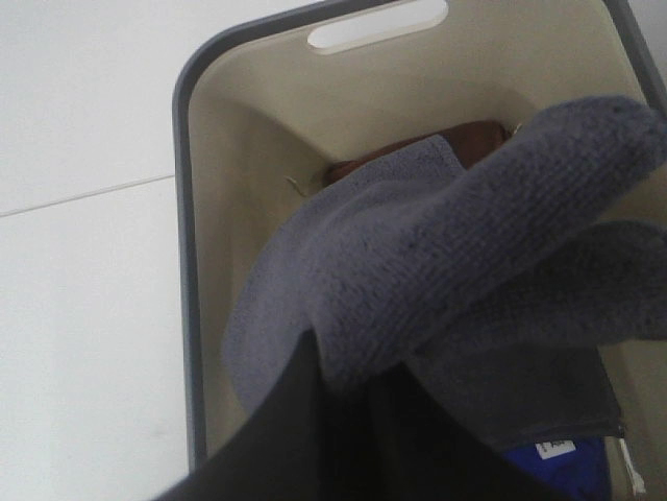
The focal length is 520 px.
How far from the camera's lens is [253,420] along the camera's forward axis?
3.18 inches

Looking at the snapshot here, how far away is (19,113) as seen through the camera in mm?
596

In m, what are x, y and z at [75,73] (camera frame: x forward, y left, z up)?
(0.596, 0.292, 0.180)

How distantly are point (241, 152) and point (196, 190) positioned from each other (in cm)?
8.0

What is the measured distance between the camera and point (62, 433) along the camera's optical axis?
475 mm

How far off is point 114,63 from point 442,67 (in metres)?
0.40

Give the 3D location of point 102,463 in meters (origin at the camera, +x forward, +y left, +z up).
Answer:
(0.459, 0.201, -0.201)

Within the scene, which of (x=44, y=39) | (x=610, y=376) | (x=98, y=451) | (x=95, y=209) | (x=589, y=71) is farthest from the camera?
(x=44, y=39)

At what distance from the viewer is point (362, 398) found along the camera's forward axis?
94mm

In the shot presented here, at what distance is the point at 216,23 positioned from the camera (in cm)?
57.8

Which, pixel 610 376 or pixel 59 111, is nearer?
pixel 610 376

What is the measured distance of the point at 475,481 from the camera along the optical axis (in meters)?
0.06

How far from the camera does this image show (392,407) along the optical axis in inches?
3.28

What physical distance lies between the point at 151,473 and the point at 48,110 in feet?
1.32

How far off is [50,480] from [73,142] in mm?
334

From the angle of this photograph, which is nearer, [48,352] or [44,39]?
[48,352]

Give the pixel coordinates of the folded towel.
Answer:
(438, 262)

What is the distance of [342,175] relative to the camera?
1.517 feet
